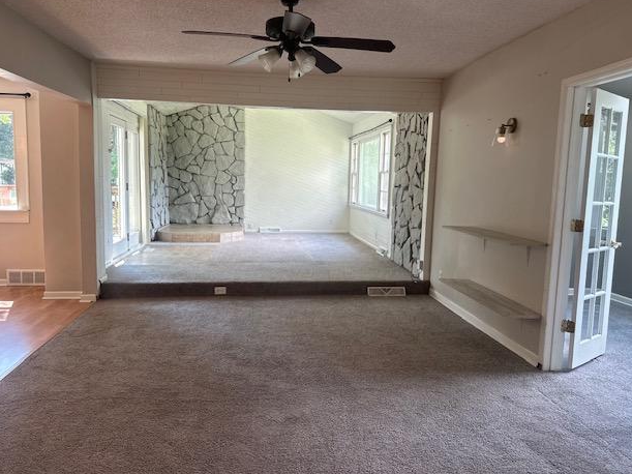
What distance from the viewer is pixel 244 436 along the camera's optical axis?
2.36 meters

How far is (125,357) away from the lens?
3.32 m

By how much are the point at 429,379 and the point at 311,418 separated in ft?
3.15

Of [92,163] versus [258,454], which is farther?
[92,163]

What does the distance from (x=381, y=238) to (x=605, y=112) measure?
4539mm

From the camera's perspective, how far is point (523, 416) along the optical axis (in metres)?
2.63

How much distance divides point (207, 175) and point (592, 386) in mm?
7479

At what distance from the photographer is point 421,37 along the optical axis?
363 cm

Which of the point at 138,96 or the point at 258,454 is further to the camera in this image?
the point at 138,96

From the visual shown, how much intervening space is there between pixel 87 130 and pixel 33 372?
254 cm

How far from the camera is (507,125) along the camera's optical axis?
369 cm

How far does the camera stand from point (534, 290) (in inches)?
134

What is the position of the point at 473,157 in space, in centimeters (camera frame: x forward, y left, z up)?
(434, -150, 76)

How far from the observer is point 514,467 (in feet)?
7.11

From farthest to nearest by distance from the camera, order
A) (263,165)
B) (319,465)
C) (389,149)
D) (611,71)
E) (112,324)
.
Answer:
1. (263,165)
2. (389,149)
3. (112,324)
4. (611,71)
5. (319,465)

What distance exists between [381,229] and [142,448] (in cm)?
573

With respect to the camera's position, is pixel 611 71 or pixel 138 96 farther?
pixel 138 96

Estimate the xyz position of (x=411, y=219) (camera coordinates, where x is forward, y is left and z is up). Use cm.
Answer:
(591, -124, 22)

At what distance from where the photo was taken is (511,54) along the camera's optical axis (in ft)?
12.2

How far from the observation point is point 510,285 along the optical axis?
371cm

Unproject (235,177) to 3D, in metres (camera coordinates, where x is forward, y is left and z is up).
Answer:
(9.15, 1.63, 1.20)

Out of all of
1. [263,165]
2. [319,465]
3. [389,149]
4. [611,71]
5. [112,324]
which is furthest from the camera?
[263,165]

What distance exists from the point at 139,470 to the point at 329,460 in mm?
879
